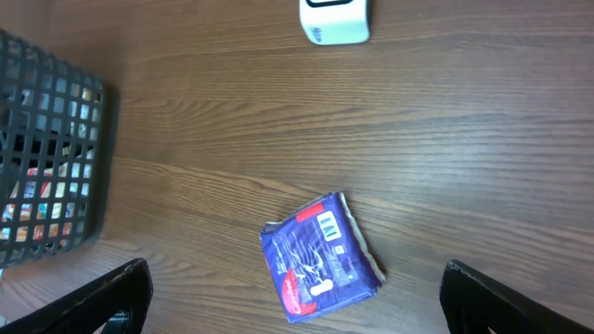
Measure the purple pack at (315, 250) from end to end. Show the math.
Physical size ~ 12.4 cm
Endpoints: (299, 210), (340, 307)
Size in pixels = sqrt((340 - 299)**2 + (307 - 210)**2) = 105 px
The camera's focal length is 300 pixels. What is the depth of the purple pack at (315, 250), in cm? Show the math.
Depth = focal length * physical size / size in pixels = 300 * 12.4 / 105 = 35.4 cm
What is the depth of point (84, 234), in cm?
58.0
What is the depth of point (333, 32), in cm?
41.6
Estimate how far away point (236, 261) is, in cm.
47.8
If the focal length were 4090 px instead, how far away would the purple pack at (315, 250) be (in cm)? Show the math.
Depth = focal length * physical size / size in pixels = 4090 * 12.4 / 105 = 483.0 cm
